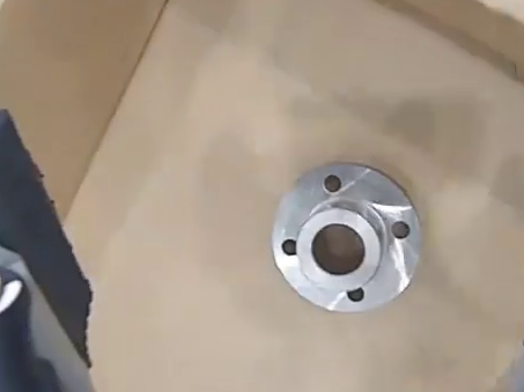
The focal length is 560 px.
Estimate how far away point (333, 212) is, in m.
0.19
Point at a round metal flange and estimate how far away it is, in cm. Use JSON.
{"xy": [344, 239], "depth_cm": 20.0}
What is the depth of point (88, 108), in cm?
22.2
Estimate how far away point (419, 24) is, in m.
0.20
